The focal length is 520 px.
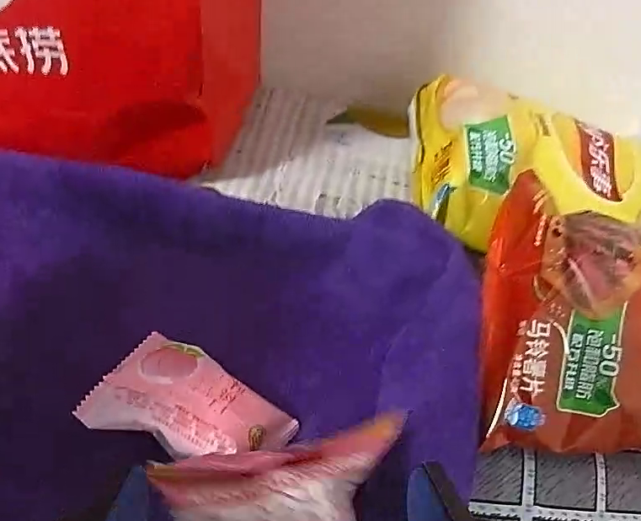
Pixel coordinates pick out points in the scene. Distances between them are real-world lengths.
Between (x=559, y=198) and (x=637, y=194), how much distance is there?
0.068m

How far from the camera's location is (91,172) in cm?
23.3

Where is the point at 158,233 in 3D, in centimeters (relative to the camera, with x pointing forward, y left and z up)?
(23.5, 7.5, 1.4)

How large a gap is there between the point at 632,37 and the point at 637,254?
17.1cm

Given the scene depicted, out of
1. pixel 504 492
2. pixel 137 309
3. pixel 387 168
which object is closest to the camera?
pixel 504 492

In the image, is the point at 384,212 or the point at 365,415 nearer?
the point at 365,415

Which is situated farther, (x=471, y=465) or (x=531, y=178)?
(x=531, y=178)

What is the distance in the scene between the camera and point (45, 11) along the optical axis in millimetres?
189

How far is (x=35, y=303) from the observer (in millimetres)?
220

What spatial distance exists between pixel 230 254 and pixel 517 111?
17.3cm

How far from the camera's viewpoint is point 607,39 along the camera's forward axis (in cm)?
27.5

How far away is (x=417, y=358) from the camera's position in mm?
196

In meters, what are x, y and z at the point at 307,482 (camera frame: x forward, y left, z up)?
(0.135, 0.003, -0.061)

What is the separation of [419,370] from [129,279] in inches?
5.40

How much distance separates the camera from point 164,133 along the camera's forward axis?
249 millimetres

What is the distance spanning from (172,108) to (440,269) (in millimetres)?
143

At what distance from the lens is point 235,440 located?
17.3cm

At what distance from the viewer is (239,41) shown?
0.264 m

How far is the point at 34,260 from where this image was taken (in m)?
0.233

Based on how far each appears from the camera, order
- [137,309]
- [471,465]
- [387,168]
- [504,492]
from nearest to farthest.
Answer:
1. [471,465]
2. [504,492]
3. [137,309]
4. [387,168]

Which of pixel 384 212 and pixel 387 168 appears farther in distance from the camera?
pixel 387 168

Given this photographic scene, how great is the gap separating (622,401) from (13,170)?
0.311 meters

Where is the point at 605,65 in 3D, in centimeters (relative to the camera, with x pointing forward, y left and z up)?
(29.1, -18.9, 13.5)
